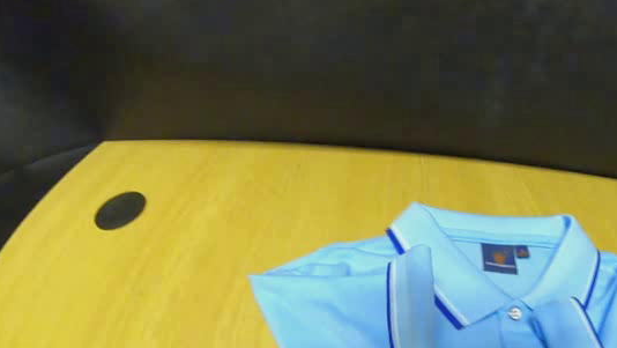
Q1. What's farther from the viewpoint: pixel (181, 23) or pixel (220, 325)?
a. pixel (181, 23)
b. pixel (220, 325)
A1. a. pixel (181, 23)

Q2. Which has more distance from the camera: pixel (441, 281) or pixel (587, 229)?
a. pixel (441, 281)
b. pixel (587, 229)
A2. b. pixel (587, 229)

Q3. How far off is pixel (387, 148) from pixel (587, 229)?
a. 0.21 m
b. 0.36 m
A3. a. 0.21 m

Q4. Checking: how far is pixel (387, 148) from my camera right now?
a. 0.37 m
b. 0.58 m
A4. a. 0.37 m

